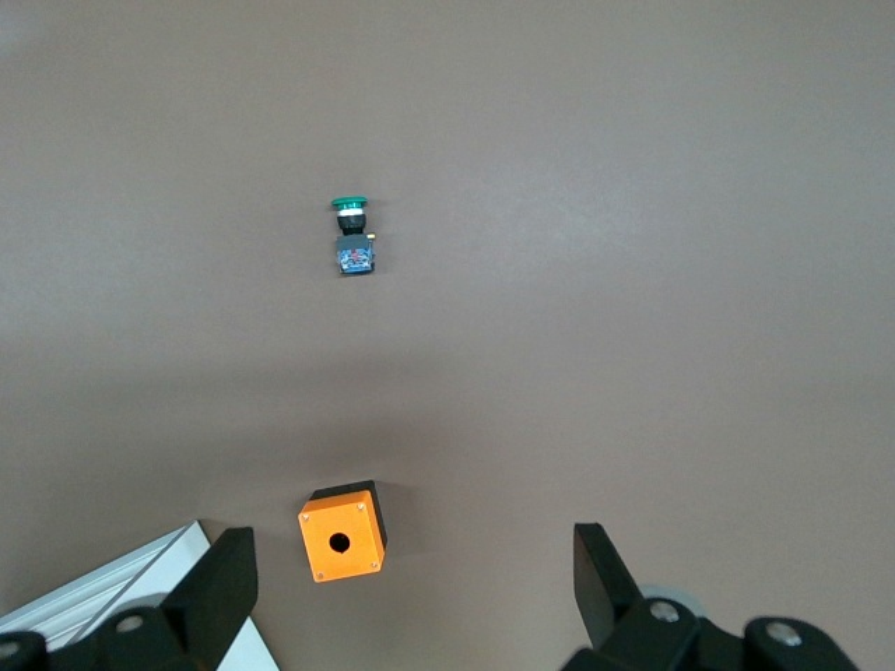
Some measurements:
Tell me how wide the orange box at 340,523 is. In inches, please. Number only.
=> 3.2
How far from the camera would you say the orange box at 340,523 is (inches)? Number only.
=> 22.0
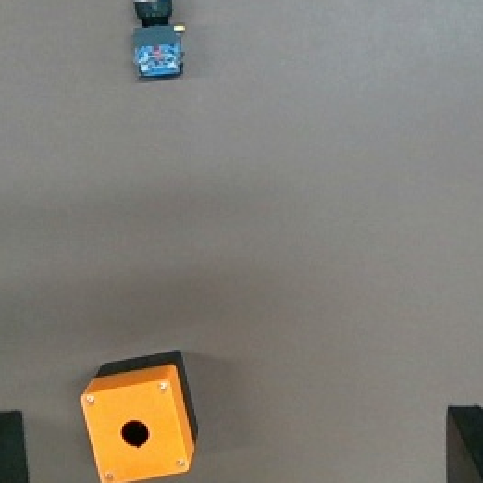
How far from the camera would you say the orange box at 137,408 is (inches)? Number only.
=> 22.0
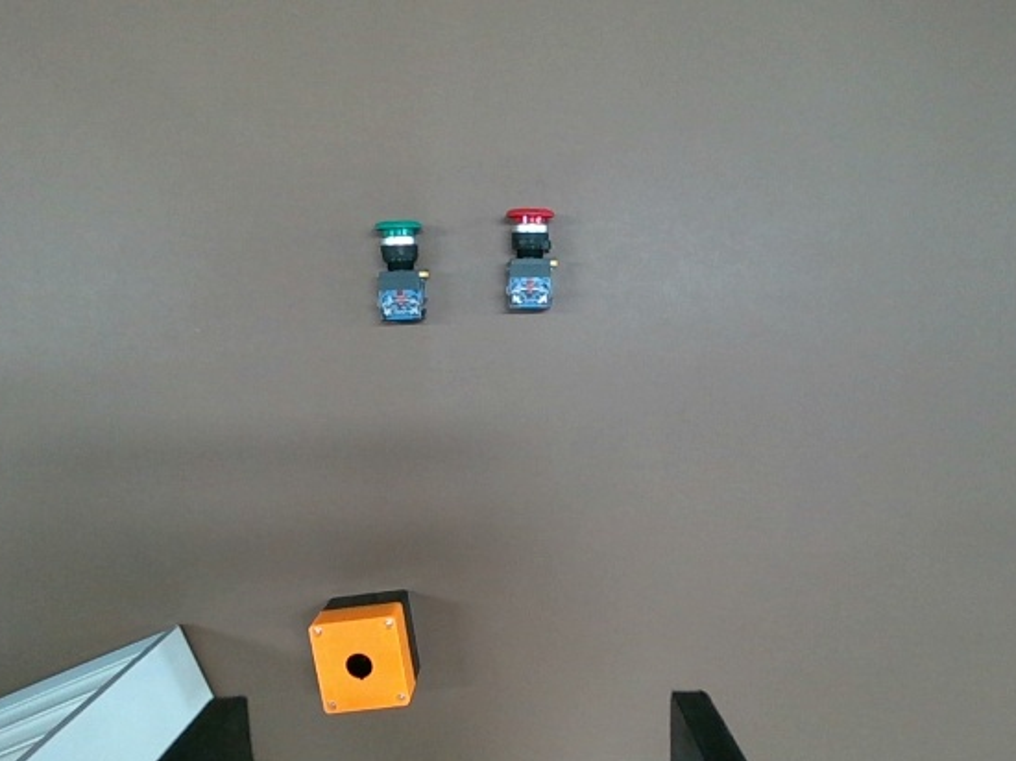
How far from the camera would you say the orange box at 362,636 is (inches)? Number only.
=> 22.7
